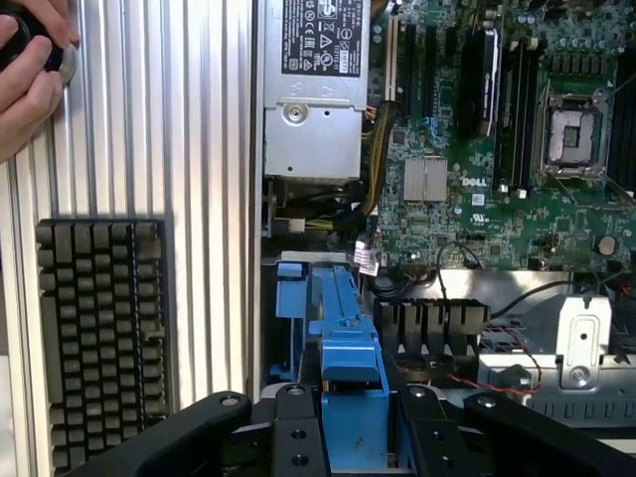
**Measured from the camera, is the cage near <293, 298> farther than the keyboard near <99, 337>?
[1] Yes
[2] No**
2

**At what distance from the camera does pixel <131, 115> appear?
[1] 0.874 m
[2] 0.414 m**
2

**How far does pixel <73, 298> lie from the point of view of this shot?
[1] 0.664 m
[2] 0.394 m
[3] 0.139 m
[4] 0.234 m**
2

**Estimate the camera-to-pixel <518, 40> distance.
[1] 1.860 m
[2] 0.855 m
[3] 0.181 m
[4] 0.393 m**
4

